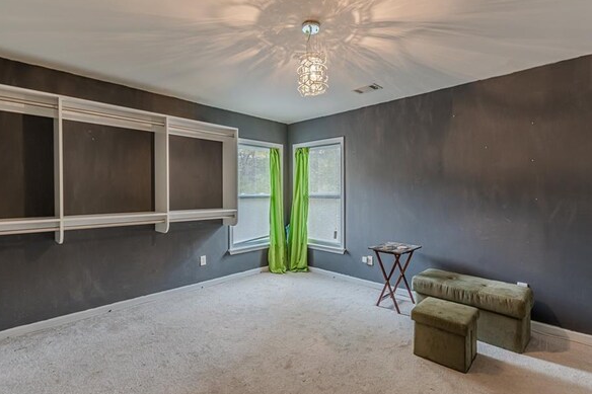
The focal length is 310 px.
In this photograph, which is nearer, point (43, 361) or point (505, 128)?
point (43, 361)

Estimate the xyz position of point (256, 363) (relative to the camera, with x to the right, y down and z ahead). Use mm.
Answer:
(-302, 1295, 2449)

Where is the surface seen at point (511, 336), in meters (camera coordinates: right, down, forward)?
(1.79, 1.16, 2.56)

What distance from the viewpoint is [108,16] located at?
6.98 feet

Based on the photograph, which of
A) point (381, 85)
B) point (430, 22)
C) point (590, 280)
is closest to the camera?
point (430, 22)

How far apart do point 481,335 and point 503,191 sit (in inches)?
55.7

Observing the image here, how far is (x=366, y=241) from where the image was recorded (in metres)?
4.34

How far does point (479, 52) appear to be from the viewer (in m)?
2.60

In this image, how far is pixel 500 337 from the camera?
2.62m

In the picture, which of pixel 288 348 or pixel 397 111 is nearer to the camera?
pixel 288 348

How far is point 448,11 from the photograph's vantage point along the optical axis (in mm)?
1999

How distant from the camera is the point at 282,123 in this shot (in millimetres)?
5257

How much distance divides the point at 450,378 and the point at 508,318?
2.64ft

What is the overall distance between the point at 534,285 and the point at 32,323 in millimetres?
4758

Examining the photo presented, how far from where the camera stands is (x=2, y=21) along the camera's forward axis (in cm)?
221

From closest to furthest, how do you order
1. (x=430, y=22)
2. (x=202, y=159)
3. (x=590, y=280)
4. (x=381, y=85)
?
(x=430, y=22) → (x=590, y=280) → (x=381, y=85) → (x=202, y=159)

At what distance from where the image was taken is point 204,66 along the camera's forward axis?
296 centimetres

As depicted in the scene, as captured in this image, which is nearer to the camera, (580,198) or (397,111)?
(580,198)

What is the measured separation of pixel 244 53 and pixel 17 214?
2536 mm

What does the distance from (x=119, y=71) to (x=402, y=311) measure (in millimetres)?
3872

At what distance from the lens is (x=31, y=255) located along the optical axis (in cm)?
301

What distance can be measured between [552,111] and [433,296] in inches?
80.1

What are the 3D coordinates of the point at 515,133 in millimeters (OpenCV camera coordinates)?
(2161, -630, 3026)
